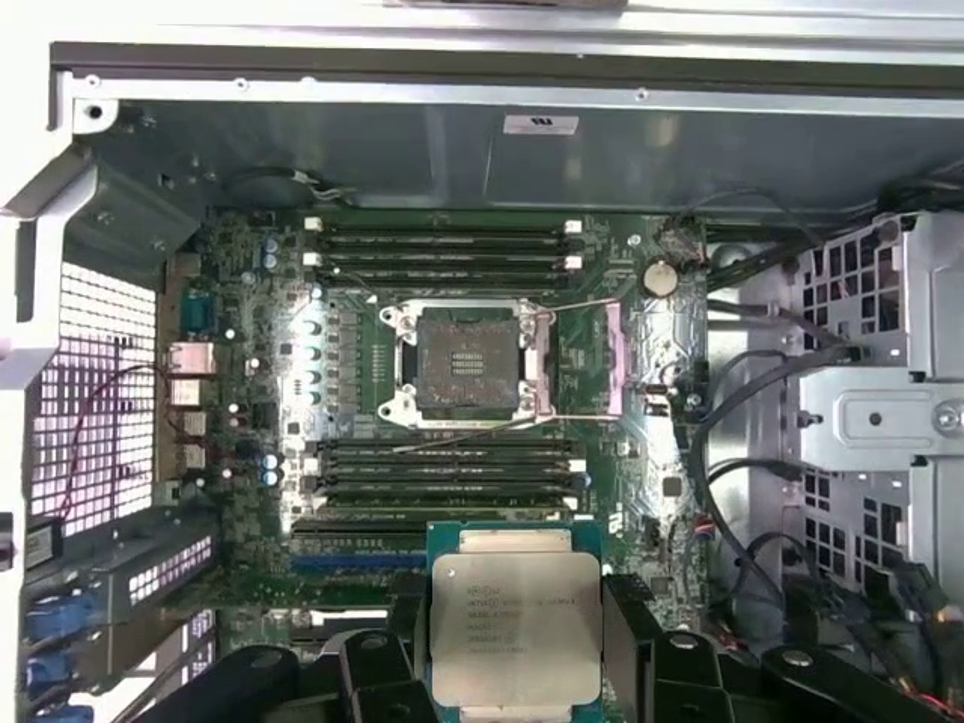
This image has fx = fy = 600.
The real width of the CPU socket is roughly 0.087 m.
